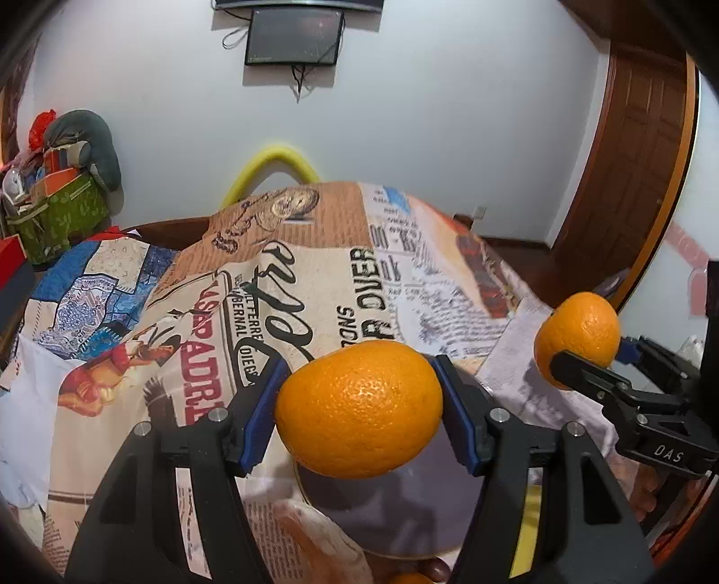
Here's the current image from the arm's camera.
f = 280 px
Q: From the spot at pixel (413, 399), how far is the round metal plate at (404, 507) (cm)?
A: Around 16.3 centimeters
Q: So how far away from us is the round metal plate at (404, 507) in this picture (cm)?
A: Around 16.6 centimeters
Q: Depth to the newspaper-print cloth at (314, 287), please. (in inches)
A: Around 14.7 inches
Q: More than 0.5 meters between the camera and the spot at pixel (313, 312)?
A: No
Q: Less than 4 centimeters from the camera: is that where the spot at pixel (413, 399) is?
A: No
